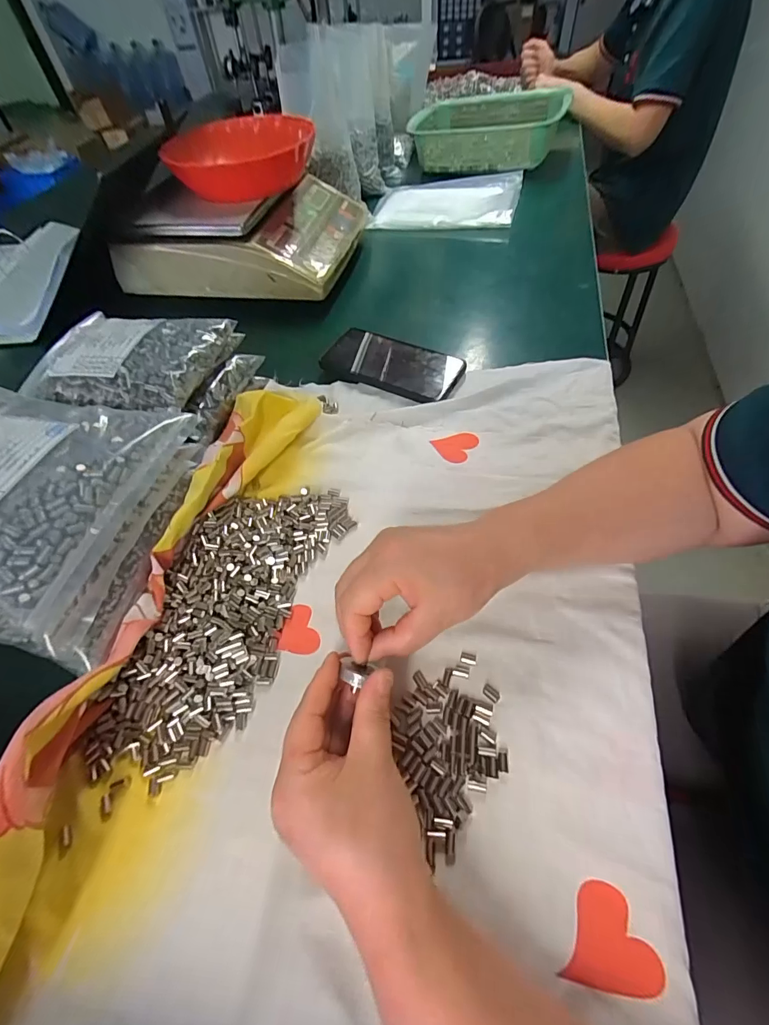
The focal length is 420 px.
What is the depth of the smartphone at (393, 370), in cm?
49.4
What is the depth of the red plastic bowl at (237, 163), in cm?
59.7
